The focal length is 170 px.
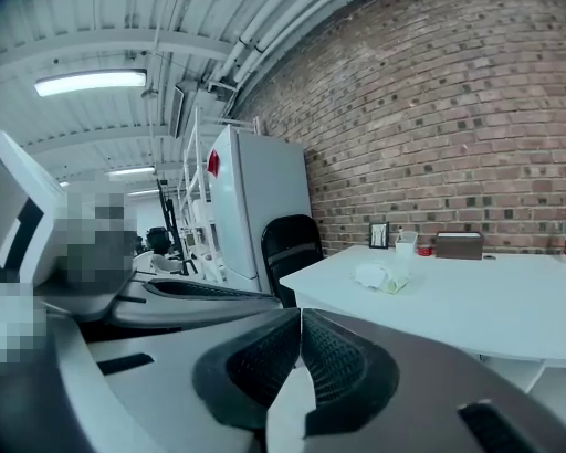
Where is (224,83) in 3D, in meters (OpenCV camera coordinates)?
(-0.695, -1.598, 1.522)

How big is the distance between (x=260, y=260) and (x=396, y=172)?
0.875 metres

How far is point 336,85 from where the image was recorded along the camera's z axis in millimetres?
891

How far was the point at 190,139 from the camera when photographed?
1.499 m

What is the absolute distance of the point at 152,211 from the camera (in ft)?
12.101

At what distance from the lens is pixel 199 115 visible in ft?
4.050

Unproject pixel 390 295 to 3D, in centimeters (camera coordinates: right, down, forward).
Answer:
(30.8, 20.2, 39.9)

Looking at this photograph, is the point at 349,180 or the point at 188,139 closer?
the point at 349,180

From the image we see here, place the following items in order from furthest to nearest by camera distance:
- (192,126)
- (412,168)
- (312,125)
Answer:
1. (192,126)
2. (312,125)
3. (412,168)

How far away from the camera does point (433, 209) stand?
60.3cm

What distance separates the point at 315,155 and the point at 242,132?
548 millimetres

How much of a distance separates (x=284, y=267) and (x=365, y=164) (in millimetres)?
772

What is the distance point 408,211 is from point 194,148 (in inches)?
83.16

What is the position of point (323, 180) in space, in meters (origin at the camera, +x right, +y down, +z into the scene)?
(0.283, -0.330, 1.138)

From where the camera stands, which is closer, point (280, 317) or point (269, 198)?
point (280, 317)

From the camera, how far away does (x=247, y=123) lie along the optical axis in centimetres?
156.6

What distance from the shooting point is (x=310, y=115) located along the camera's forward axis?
44.40 inches

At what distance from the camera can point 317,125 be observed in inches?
42.86

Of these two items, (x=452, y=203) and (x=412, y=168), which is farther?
(x=412, y=168)

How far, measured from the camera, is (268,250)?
902mm

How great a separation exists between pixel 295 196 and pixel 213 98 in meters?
1.941

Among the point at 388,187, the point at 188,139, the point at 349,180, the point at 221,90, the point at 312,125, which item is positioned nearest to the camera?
the point at 388,187

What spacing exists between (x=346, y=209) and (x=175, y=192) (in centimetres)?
418.0
